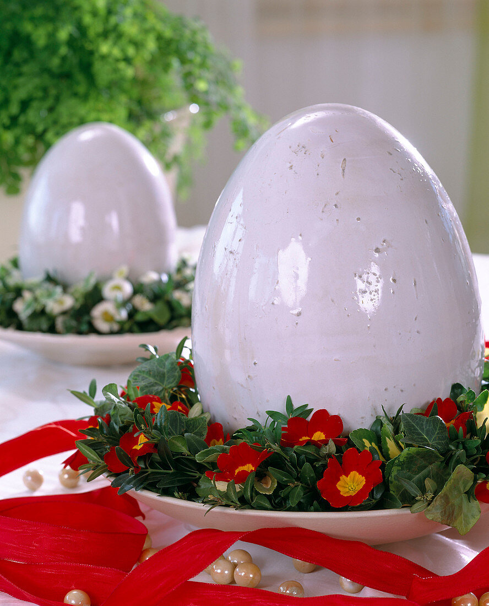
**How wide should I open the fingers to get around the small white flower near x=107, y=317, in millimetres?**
The small white flower near x=107, y=317: about 33 millimetres.

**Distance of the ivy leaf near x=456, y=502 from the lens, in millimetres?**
About 568 millimetres.

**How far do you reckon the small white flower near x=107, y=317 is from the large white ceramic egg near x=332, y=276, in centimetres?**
~38 centimetres

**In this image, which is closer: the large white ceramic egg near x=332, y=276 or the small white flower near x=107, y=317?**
Pretty sure it's the large white ceramic egg.

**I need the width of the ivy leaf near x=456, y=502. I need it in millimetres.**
Probably around 34 millimetres.

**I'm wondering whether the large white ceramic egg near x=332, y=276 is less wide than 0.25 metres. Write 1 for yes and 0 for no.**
1

